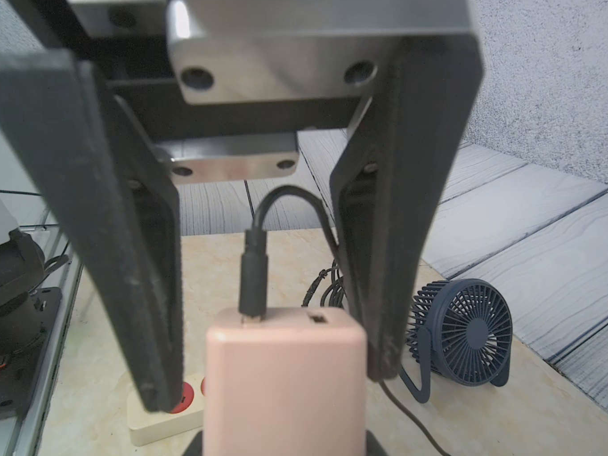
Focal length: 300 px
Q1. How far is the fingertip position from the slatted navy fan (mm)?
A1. ~343 millimeters

